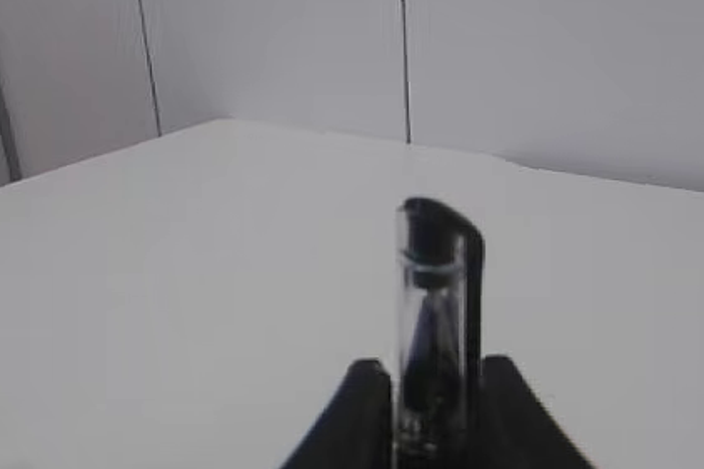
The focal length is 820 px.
**Question:** How far are the gripper fingertips from the pen @ column 432, row 394?
**Answer:** ~0.5 in

